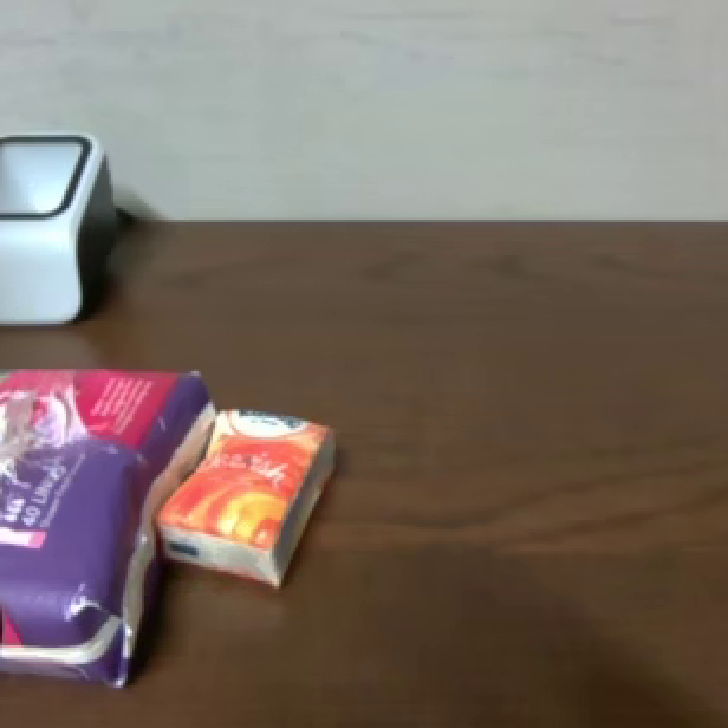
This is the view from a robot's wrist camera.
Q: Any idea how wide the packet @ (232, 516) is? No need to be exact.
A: Approximately 5 cm.
